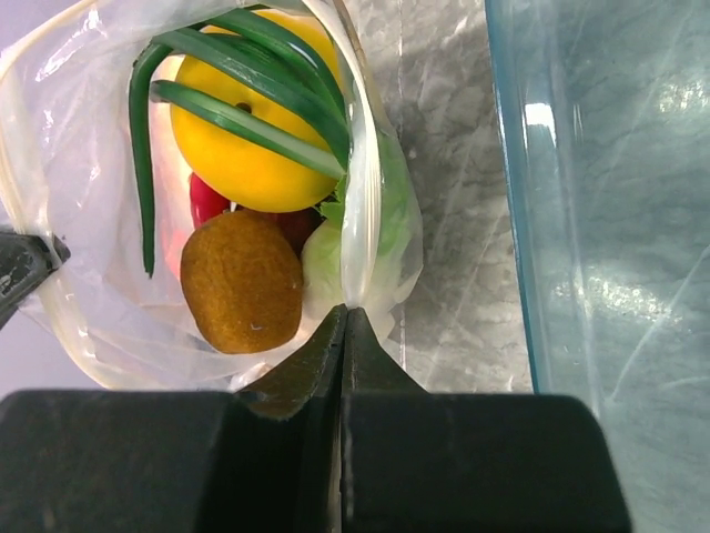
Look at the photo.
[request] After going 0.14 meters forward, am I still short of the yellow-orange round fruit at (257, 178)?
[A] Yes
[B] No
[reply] B
